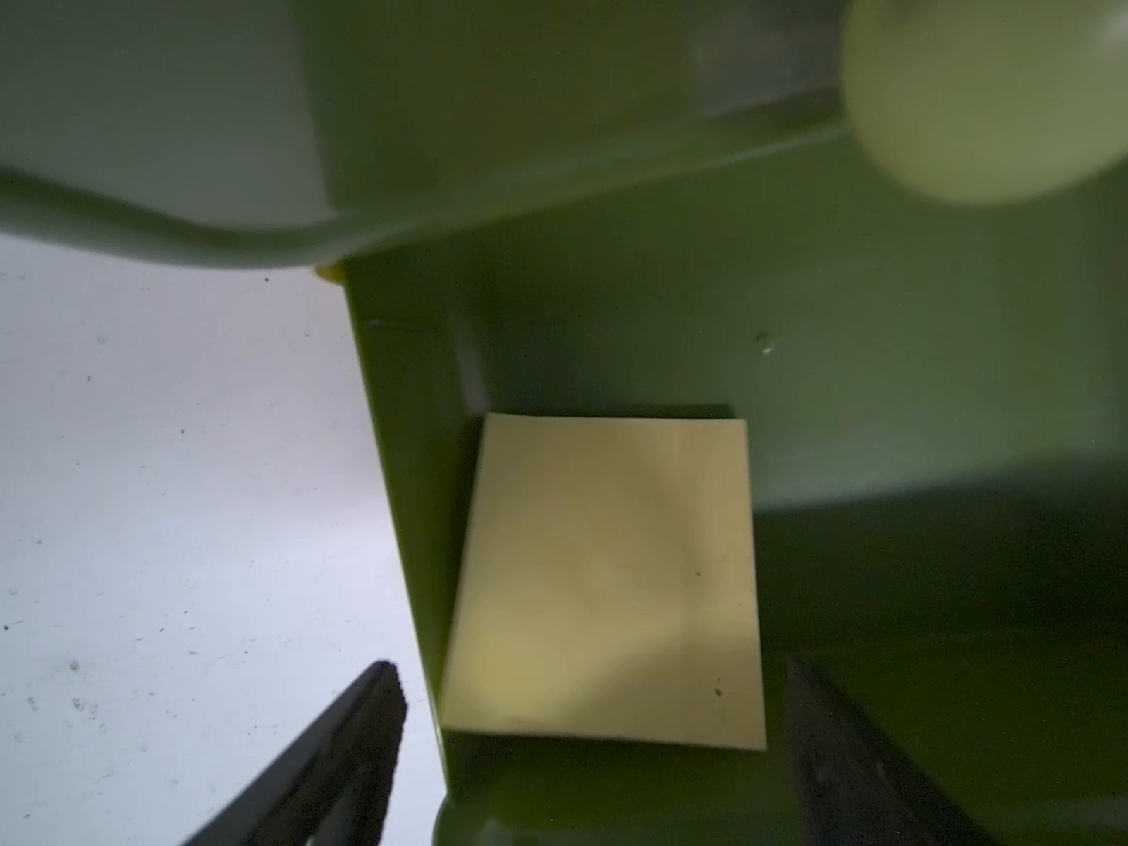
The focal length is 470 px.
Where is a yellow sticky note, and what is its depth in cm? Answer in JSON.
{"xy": [614, 486], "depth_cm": 13.1}
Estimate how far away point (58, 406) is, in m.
0.180
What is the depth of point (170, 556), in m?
0.179
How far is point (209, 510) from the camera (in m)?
0.176
